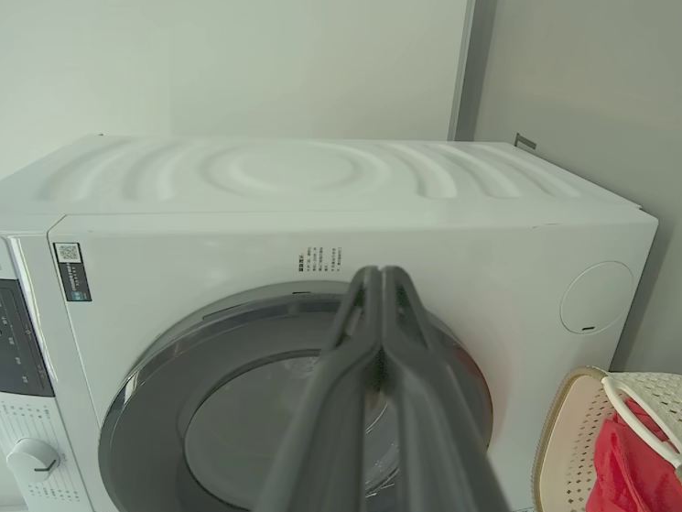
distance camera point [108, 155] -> 68.7 centimeters.
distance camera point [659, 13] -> 52.5 centimeters.
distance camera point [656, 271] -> 50.9 centimeters.
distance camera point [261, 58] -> 89.5 centimeters.
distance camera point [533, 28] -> 81.5 centimeters.
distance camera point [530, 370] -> 51.5 centimeters.
